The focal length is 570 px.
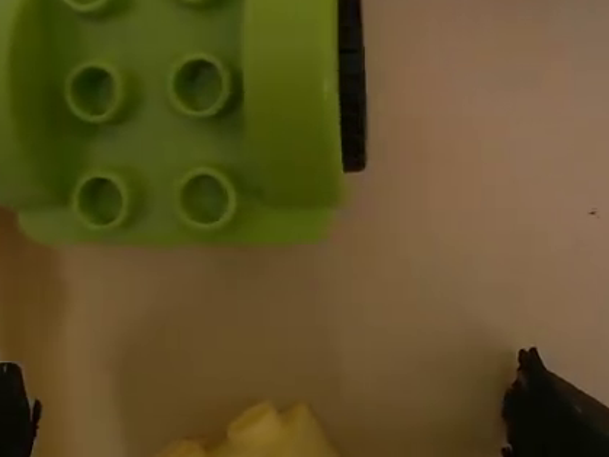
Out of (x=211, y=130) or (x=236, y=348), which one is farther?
(x=236, y=348)

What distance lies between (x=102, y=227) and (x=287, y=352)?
1.69 inches

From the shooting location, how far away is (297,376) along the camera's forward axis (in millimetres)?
110

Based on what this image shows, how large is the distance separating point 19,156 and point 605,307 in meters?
0.098

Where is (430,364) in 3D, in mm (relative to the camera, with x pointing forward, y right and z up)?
(106, 23, -24)

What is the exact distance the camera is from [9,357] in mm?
108

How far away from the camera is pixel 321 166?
78 millimetres

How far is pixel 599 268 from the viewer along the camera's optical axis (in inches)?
3.89

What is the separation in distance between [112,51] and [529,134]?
0.227 ft

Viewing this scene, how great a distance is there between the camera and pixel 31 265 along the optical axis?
111 millimetres

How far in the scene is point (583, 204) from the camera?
97mm

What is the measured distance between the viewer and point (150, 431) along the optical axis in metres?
0.116

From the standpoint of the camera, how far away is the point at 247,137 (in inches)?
2.93

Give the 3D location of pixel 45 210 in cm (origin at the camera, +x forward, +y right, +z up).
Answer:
(9.0, -4.3, 0.3)

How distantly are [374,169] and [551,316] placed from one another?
39mm

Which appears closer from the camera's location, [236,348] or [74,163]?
[74,163]

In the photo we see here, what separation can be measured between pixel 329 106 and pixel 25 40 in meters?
0.047

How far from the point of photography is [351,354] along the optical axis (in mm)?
108

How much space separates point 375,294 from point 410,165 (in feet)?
0.079

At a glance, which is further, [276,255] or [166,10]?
[276,255]

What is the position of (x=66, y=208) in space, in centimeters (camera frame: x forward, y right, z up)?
(9.0, -3.9, 0.3)
